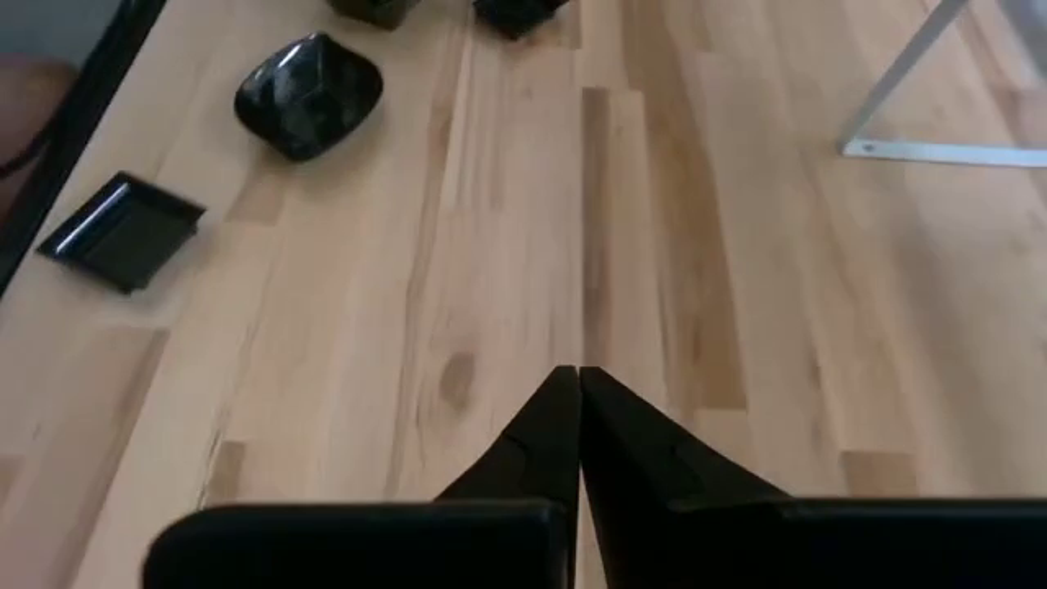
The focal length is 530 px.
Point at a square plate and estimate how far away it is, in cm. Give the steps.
Location: (121, 229)
Opposite edges: (98, 279), (145, 182)
Size in pixels = √((145 − 98)² + (279 − 182)²) = 108 px
Actual size ≈ 6.1 cm
Depth = focal length × actual size / size in pixels = 530 × 6.1 / 108 = 29.9 cm
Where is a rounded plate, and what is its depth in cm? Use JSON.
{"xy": [308, 95], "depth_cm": 35.2}
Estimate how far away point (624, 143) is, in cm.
35.7
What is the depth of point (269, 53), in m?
0.38
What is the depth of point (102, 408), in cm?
26.0
